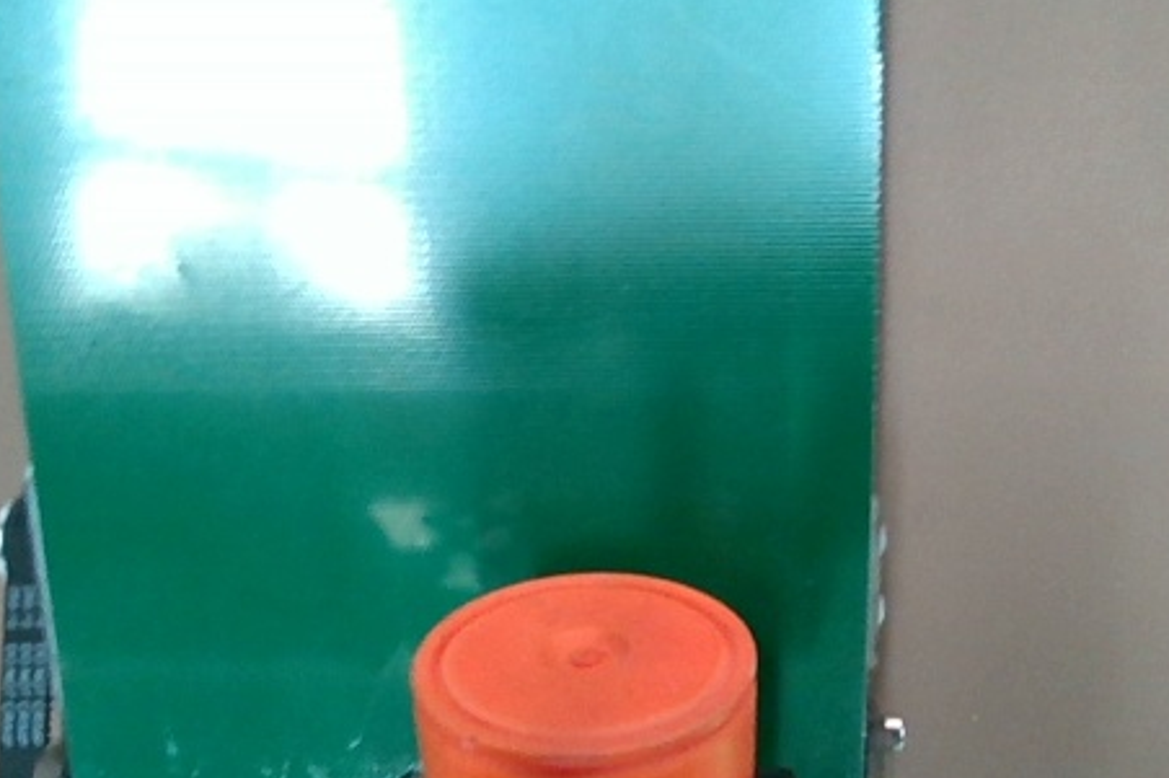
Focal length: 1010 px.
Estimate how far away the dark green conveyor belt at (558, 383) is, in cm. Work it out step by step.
Physical span ~ 14.7 cm
Endpoints: (24, 383), (875, 383)
Apparent span = 875 - 24 = 851 px
Distance = focal length * physical span / apparent span = 1010 * 14.7 / 851 = 17.4 cm
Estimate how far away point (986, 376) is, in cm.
24.8
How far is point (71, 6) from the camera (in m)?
0.161
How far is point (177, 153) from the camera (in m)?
0.166
